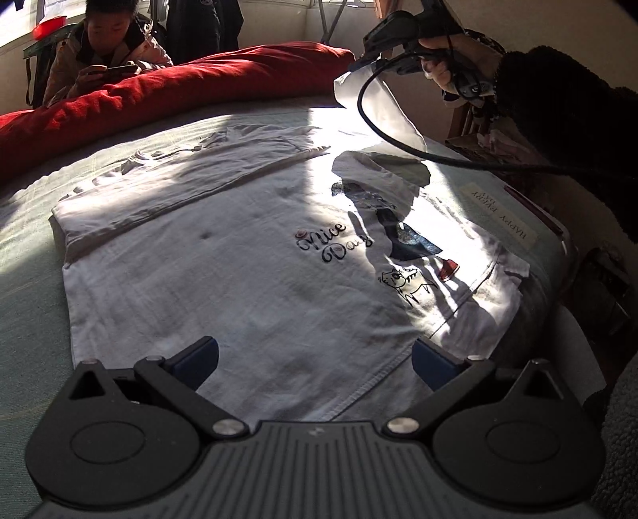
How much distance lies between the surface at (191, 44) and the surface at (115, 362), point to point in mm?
1576 millimetres
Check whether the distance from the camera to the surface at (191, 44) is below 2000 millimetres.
yes
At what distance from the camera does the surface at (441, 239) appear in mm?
330 millimetres
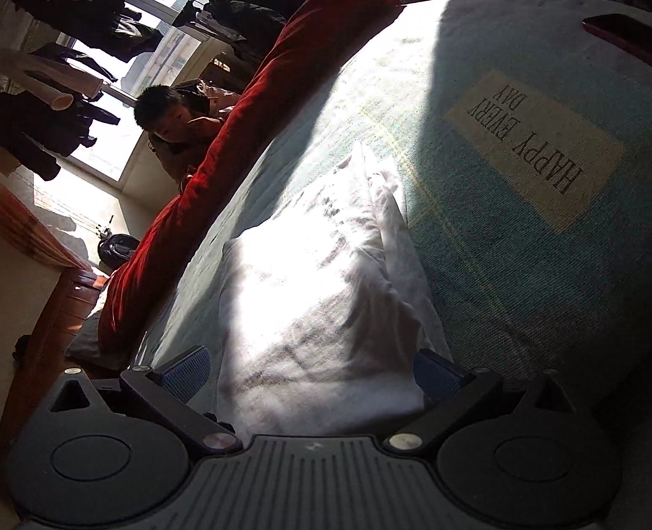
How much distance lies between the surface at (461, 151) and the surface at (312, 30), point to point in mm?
656 millimetres
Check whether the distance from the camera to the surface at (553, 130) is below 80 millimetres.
no
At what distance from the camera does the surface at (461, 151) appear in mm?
213 millimetres
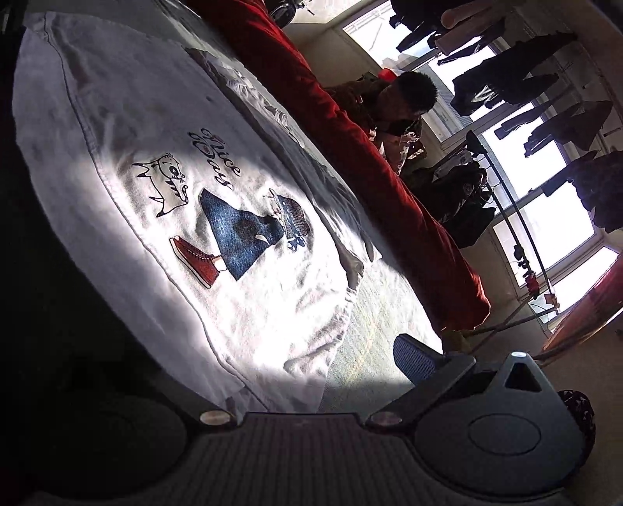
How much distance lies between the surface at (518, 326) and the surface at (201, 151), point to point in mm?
2456 millimetres
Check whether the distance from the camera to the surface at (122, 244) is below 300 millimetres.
yes
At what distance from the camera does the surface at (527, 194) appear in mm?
1930 millimetres
